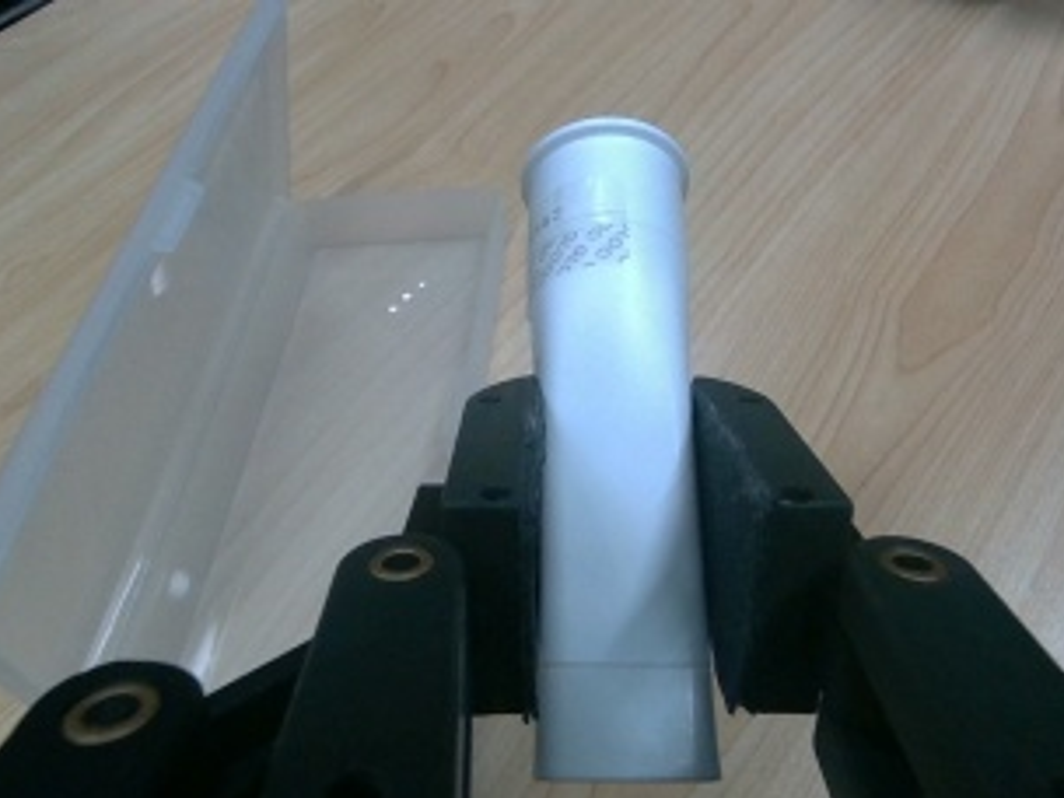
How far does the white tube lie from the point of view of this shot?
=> 3.5 in
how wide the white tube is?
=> 0.7 in
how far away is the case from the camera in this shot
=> 9.4 in
